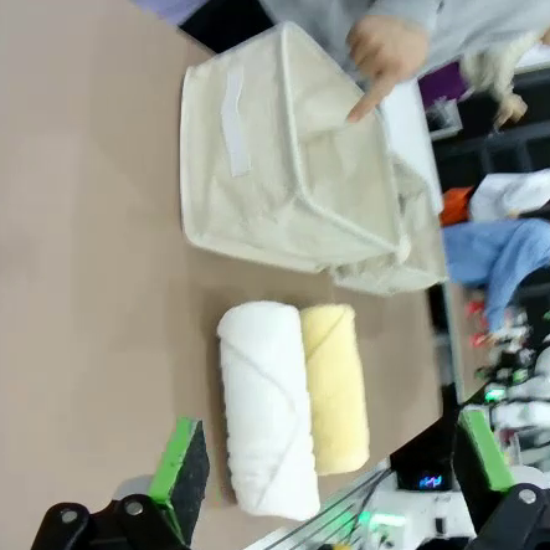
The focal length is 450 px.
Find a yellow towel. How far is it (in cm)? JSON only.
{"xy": [334, 376], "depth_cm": 53.7}
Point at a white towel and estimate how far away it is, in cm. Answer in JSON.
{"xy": [263, 360], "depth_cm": 40.7}
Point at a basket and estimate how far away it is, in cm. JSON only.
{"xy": [291, 188], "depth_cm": 37.9}
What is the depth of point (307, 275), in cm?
63.1
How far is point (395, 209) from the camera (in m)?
0.624
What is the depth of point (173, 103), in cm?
43.4
